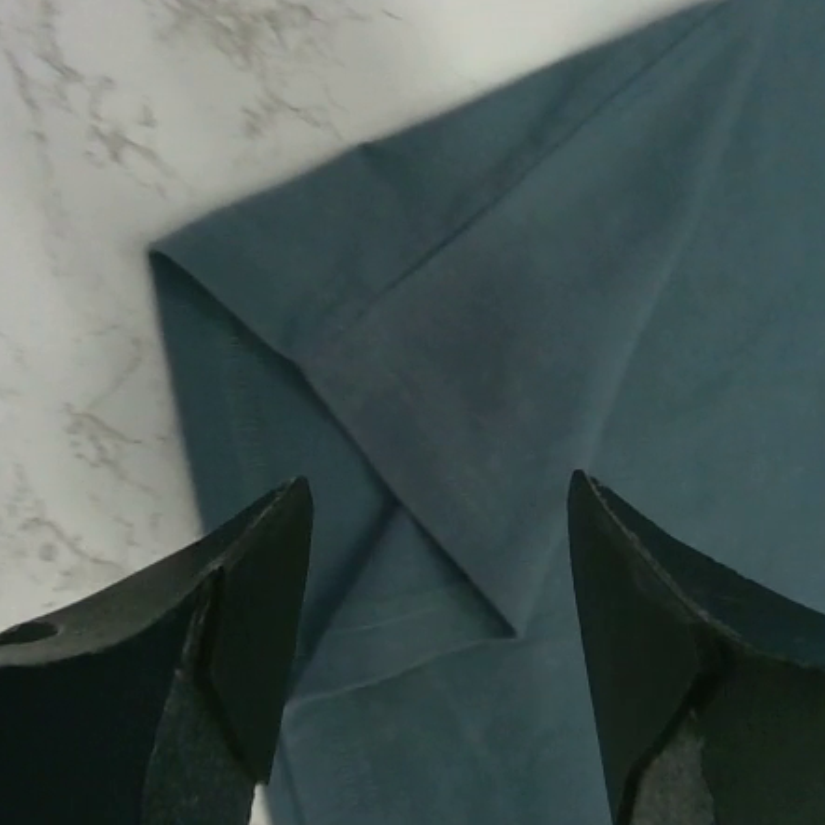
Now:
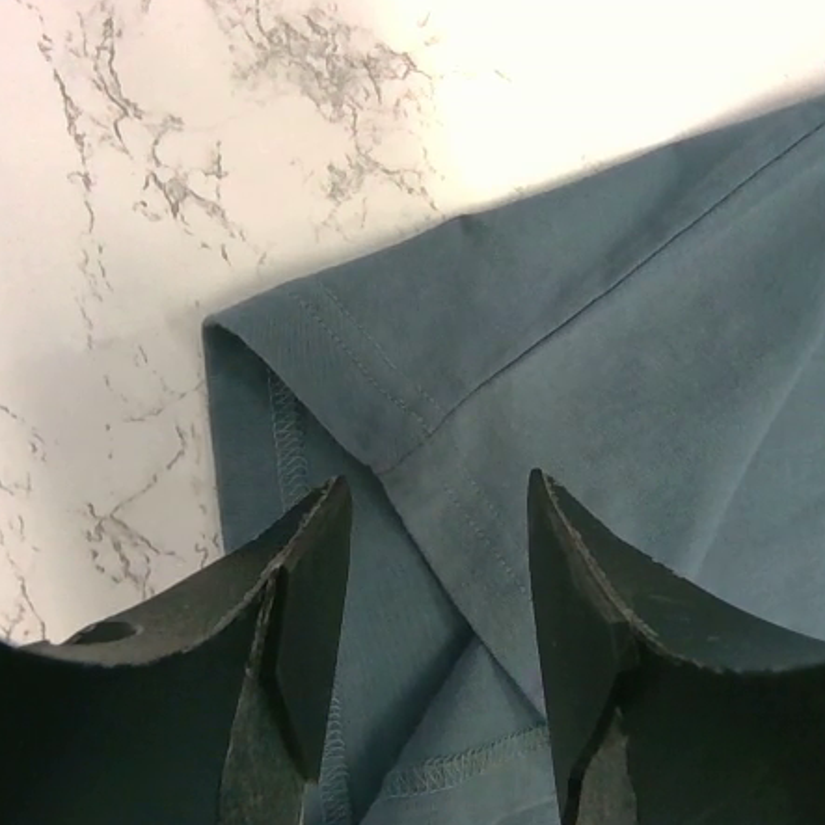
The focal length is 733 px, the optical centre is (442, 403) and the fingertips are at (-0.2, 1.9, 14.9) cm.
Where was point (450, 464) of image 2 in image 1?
[365, 356]
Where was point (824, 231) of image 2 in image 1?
[694, 129]
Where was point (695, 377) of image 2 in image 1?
[580, 267]
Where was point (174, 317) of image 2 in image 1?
[123, 246]
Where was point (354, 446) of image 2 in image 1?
[280, 345]
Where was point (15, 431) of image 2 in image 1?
[2, 347]
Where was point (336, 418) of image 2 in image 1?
[263, 323]
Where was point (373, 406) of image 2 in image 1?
[293, 312]
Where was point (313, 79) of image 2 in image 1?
[224, 34]
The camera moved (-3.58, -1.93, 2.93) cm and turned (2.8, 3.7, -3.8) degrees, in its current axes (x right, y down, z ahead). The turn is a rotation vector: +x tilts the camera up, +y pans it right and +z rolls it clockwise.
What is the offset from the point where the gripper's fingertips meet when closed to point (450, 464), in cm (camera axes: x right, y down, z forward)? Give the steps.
In image 1: (365, 356)
Lens distortion: small
Corrected for the turn = (365, 356) rotated by (-2.8, -3.7, 3.8) degrees = (319, 385)
Disparity in x = 319 − 450 = -131 px
Pixels from centre = 319 − 442 = -123 px
Depth = (focal length × move right − pixels from centre × move ahead) / disparity = (733 × (-3.58) − (-123) × 2.93) / (-131) = (-2624.14 − (-360.39)) / (-131) = -2263.75 / (-131) = 17.3 cm
Right of the camera = (x − centre x) × depth / focal length = (450 − 442) × 17.3 / 733 = 0.2 cm
Down from the camera = (y − centre y) × depth / focal length = (464 − 403) × 17.3 / 733 = 1.4 cm
From the fingertips = (right, down, depth) − fingertips = (0.2, 1.4, 17.3) − (-0.2, 1.9, 14.9) = (0.4, -0.5, 2.4) cm
If I closed now, would that point be between the fingertips? no
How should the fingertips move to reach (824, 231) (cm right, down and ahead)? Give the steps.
In image 1: (694, 129)
Lens distortion: small
Corrected for the turn = (694, 129) rotated by (-2.8, -3.7, 3.8) degrees = (654, 189)
Disparity in x = 654 − 824 = -170 px
Pixels from centre = 654 − 442 = 212 px
Depth = (focal length × move right − pixels from centre × move ahead) / disparity = (733 × (-3.58) − 212 × 2.93) / (-170) = (-2624.14 − 621.16) / (-170) = -3245.3 / (-170) = 19.1 cm
Right of the camera = (x − centre x) × depth / focal length = (824 − 442) × 19.1 / 733 = 10.0 cm
Down from the camera = (y − centre y) × depth / focal length = (231 − 403) × 19.1 / 733 = -4.5 cm
From the fingertips = (right, down, depth) − fingertips = (10.0, -4.5, 19.1) − (-0.2, 1.9, 14.9) = (10.2, -6.4, 4.2) cm
If I closed now, would that point be between the fingertips? no
